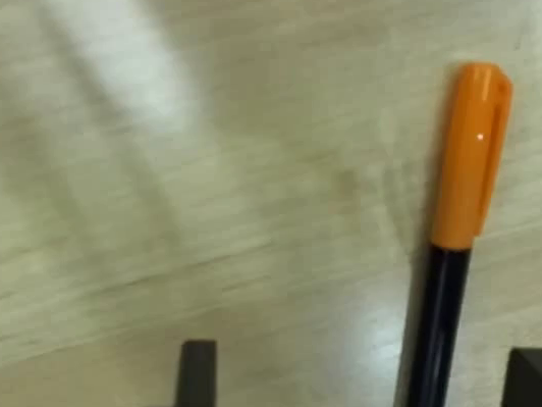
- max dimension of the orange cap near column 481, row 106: 42 mm
